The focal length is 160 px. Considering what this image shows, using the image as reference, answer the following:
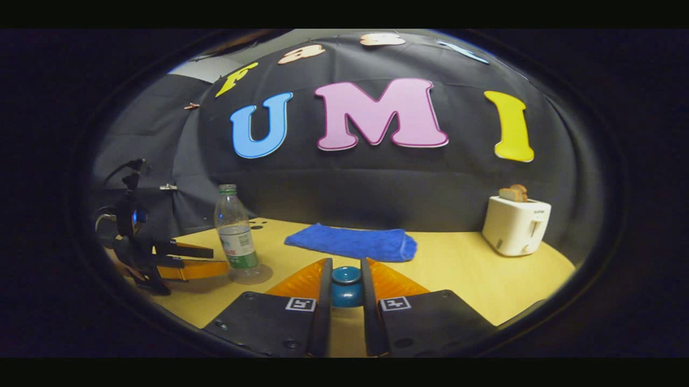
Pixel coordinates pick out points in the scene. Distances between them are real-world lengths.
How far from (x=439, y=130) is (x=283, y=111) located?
0.50 m

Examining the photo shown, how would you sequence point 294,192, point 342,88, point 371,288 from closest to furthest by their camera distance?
point 371,288, point 342,88, point 294,192

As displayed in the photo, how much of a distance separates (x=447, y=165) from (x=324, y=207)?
16.43 inches

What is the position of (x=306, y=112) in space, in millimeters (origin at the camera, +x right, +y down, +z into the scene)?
(-122, -343, 422)

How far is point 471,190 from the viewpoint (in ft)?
1.21

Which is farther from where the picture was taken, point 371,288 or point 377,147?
point 377,147

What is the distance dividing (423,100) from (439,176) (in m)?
0.26

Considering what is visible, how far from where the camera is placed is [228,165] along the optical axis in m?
0.59

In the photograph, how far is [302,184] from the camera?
0.53m

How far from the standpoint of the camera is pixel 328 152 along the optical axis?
18.15 inches

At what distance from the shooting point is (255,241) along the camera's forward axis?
0.45 m

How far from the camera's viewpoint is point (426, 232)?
47.2cm

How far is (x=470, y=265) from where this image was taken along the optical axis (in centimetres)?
24.8

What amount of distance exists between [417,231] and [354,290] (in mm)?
440

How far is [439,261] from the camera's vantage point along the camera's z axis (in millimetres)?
298

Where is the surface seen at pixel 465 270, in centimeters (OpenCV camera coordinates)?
(25.4, 15.3, 23.6)

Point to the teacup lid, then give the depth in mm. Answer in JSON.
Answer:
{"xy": [346, 286], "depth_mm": 110}

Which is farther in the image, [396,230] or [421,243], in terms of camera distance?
[396,230]
